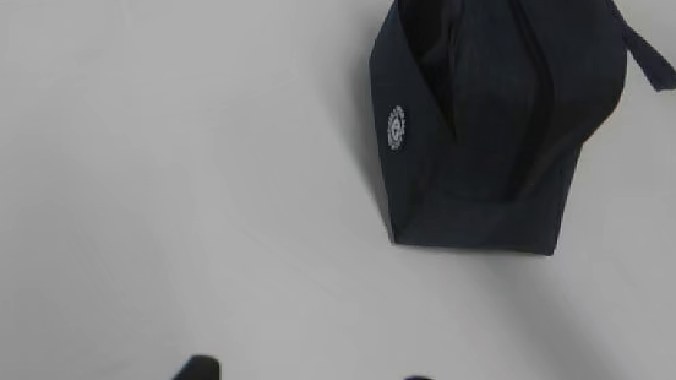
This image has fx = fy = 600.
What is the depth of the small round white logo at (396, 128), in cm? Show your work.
True span ≈ 3.1 cm
Endpoints: (396, 106), (396, 150)
Apparent span = 150 - 106 = 44 px
Depth = focal length × true span / apparent span = 600 × 3.1 / 44 = 42.3 cm
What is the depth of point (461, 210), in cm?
38.3
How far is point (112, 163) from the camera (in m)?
0.46
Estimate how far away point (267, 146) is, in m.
0.47
